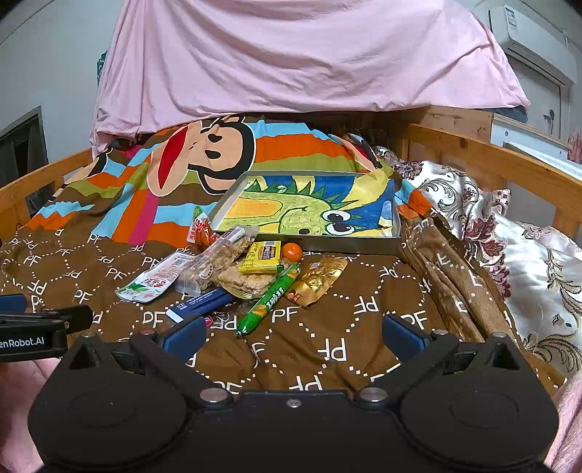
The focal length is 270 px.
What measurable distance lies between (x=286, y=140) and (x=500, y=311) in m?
0.64

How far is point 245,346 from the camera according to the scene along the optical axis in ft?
0.92

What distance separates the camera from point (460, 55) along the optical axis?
1.736 ft

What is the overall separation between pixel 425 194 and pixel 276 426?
1.701ft

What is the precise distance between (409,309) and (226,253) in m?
0.26

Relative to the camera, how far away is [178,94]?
782mm

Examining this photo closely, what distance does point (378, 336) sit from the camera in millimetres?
270

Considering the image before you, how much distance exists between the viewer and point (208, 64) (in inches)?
29.45

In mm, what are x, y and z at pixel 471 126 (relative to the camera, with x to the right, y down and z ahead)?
(403, -282, 474)

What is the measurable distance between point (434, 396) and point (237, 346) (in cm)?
25.9

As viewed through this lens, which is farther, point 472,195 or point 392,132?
point 392,132

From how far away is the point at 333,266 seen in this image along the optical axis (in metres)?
0.37

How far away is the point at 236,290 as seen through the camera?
336 millimetres

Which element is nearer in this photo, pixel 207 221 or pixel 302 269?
pixel 302 269

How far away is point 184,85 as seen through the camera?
77.6cm

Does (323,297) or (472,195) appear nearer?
(323,297)

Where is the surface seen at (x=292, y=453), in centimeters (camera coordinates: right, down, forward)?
(0.0, 3.7, 3.9)

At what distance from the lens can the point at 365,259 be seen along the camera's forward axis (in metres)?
0.40

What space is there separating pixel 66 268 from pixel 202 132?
541 mm

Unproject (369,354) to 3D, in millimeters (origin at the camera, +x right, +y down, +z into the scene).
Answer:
(76, 106, 255)

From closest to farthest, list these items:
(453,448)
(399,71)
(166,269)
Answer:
(453,448) → (166,269) → (399,71)

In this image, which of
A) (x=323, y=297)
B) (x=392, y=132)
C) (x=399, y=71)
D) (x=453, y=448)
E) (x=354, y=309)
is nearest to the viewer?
(x=453, y=448)

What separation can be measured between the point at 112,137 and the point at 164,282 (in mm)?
760
